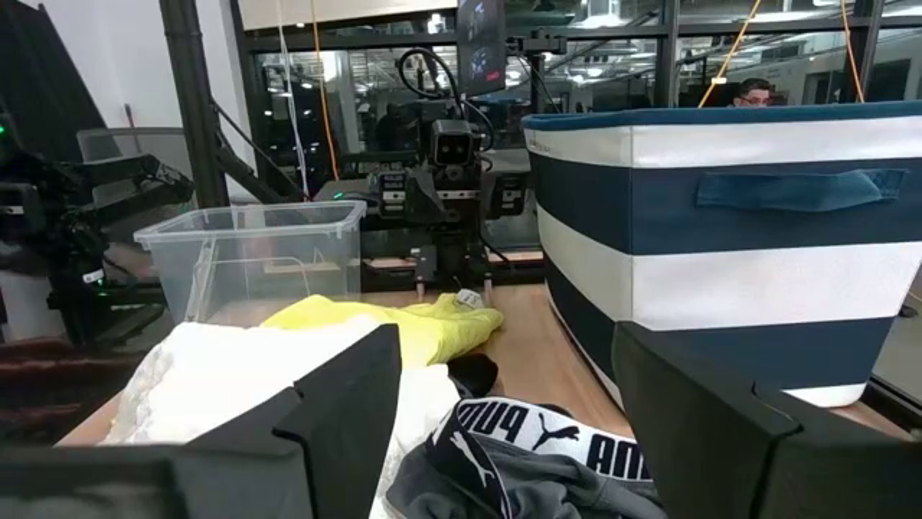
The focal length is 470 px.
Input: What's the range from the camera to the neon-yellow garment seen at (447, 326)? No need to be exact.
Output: 19 inches
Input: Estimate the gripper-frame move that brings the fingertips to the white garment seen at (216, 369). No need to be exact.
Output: 7 inches to the left, 5 inches down and 7 inches forward
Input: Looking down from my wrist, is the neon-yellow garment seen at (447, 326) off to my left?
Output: yep
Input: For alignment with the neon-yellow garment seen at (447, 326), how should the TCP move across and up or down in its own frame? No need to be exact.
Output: 1 inch to the left and 7 inches down
